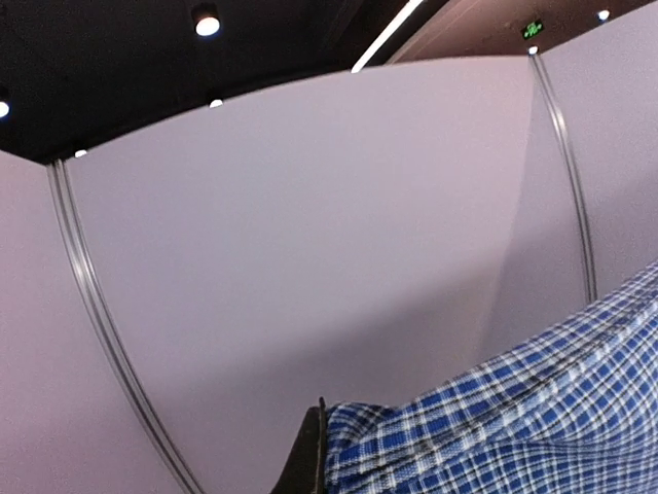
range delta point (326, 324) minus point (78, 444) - 335 mm
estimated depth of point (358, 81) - 663 mm
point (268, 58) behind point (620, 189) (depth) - 1663 mm
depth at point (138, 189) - 561 mm
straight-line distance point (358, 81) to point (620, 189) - 742 mm
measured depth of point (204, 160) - 591 mm
